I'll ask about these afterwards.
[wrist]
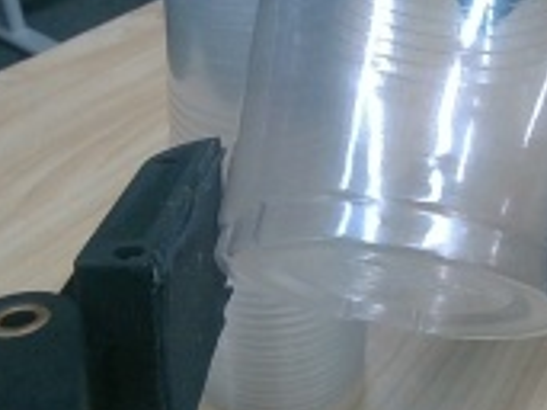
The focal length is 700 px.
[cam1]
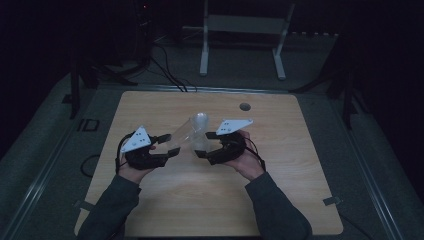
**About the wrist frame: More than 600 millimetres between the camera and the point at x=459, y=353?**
nope

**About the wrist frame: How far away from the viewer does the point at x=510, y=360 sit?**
approximately 284 millimetres

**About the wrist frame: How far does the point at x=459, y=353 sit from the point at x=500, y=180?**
approximately 227 millimetres

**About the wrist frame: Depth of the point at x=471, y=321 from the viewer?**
approximately 90 millimetres

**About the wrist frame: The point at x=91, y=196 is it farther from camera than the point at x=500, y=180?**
yep

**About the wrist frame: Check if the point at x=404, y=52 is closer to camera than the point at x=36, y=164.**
yep

